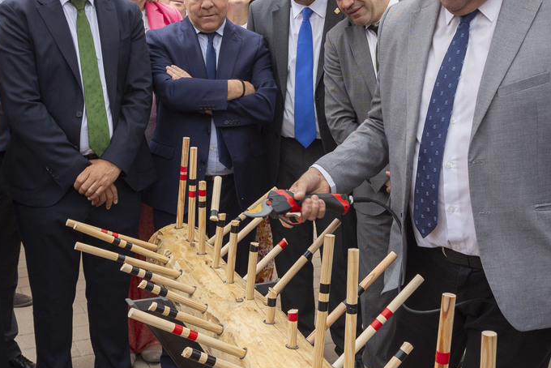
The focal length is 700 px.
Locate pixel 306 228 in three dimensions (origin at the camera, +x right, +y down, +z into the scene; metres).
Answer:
(0.17, 0.24, 3.77)

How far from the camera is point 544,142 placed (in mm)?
1933

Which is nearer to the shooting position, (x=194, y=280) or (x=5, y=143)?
(x=194, y=280)

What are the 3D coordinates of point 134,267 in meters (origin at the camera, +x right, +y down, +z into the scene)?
(-0.40, 0.23, 2.00)

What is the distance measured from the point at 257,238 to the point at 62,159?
3.63 ft

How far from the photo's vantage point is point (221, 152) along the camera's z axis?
3.52 m

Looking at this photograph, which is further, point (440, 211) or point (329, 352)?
point (329, 352)

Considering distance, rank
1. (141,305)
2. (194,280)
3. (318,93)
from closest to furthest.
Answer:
(141,305)
(194,280)
(318,93)

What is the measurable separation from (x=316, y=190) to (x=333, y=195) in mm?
107

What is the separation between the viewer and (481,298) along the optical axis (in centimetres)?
211

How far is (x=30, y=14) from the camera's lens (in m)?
3.04

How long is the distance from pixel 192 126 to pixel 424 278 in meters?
1.59

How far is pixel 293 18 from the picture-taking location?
147 inches

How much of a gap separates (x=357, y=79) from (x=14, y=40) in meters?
1.53

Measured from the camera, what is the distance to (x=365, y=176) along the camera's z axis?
243cm

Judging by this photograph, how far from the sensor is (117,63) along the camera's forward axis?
10.6ft

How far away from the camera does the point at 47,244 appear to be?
10.3 ft

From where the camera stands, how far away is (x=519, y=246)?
1.98m

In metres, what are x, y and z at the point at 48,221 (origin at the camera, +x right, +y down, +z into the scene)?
(-0.99, 0.16, 3.11)

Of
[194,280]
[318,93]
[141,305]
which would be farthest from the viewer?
[318,93]

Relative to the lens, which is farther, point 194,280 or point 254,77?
point 254,77

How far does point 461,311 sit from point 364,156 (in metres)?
0.61

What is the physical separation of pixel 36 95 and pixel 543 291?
220cm
